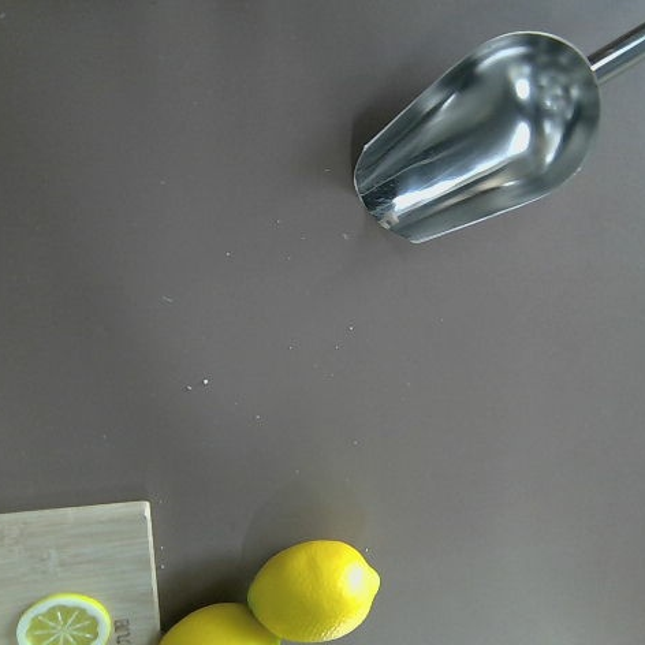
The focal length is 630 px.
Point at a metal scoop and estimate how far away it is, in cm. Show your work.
Pixel: (502, 129)
Edges: (503, 35), (589, 143)
Size in pixels = sqrt((589 - 503)^2 + (143 - 35)^2) = 138 px
Real size ≈ 8.2 cm
Depth = focal length * real size / size in pixels = 630 * 8.2 / 138 = 37.4 cm
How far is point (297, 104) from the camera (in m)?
0.37
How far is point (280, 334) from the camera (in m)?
0.41
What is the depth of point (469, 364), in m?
0.45
